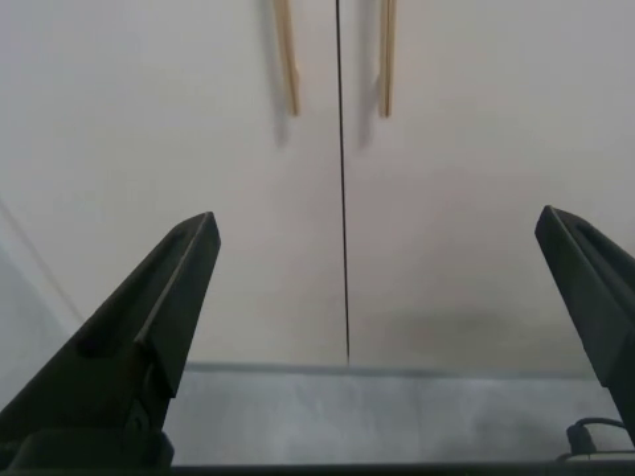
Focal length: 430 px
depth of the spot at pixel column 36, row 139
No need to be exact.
0.40 metres
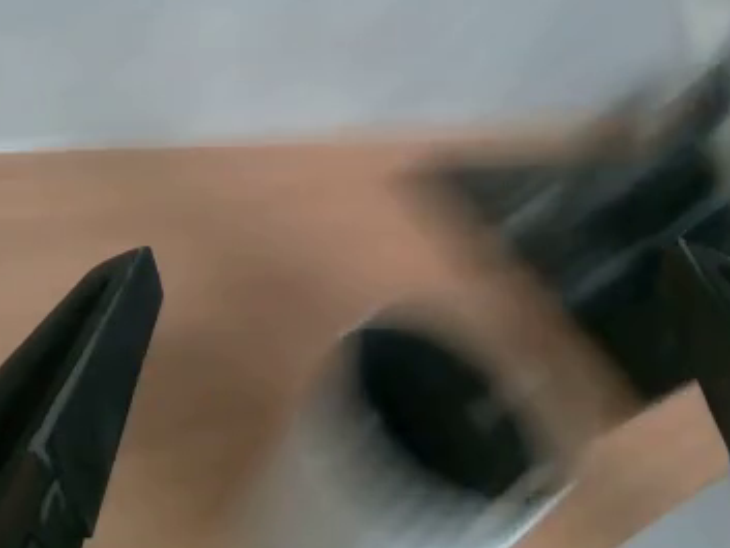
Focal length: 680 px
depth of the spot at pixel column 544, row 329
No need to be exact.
0.80 metres
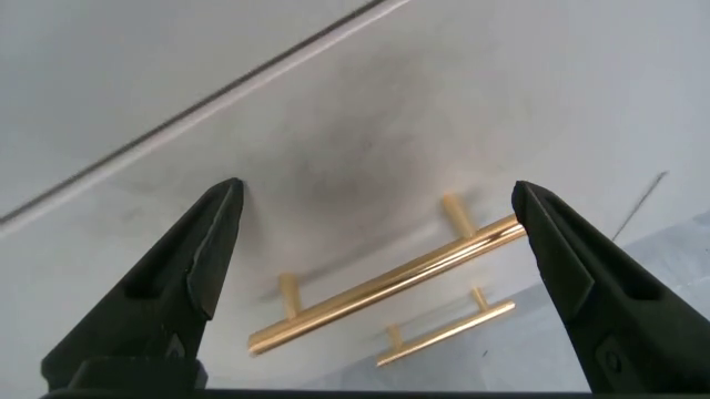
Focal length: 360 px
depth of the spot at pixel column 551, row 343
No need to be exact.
0.48 metres
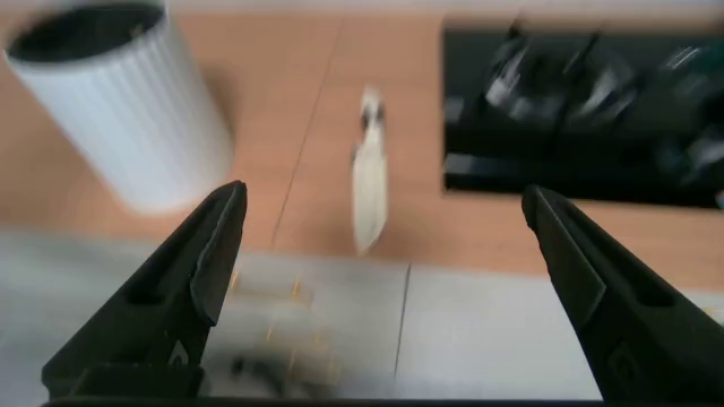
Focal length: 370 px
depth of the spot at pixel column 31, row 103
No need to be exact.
0.53 metres
